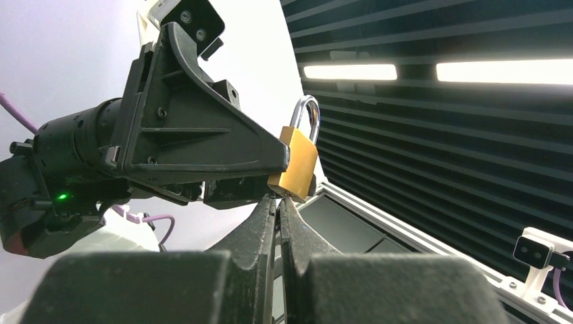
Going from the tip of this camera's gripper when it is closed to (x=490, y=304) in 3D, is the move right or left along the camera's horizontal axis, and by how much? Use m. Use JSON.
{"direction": "right", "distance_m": 0.025}

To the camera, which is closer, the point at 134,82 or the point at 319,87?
the point at 134,82

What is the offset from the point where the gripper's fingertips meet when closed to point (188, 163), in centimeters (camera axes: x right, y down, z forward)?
(-4.6, -1.8, 0.4)

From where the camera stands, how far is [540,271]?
0.479 meters

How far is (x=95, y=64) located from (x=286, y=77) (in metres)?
0.451

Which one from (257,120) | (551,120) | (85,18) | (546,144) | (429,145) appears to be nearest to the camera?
(85,18)

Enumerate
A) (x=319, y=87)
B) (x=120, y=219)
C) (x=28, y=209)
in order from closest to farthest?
(x=28, y=209) → (x=120, y=219) → (x=319, y=87)

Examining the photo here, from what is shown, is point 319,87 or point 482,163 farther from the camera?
point 319,87

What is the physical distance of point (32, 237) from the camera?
22.2cm

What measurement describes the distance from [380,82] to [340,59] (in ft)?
1.529

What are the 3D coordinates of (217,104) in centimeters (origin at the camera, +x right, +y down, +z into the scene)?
(-3.4, -3.3, 15.9)

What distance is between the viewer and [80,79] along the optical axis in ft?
2.048

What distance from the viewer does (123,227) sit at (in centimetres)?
33.4

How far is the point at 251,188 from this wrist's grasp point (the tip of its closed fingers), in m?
0.041

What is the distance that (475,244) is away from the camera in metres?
2.800

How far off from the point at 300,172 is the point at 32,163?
22.8 centimetres

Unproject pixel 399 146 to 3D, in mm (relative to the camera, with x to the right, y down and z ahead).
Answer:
(1188, -189, 2942)

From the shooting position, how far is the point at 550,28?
1597 mm

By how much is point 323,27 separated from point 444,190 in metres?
1.952

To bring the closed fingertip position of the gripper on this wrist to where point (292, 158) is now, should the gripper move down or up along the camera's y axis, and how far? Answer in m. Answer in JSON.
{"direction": "up", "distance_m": 0.021}

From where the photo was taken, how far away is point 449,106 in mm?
2278

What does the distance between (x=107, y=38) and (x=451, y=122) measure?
8.164 ft

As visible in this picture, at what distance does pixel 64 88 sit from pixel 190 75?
2.046 feet

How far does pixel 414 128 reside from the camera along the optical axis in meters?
2.716

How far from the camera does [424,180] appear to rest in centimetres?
297.7

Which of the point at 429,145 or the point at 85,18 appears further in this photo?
the point at 429,145

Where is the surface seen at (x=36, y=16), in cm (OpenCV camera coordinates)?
(-48.2, -29.2, 56.8)
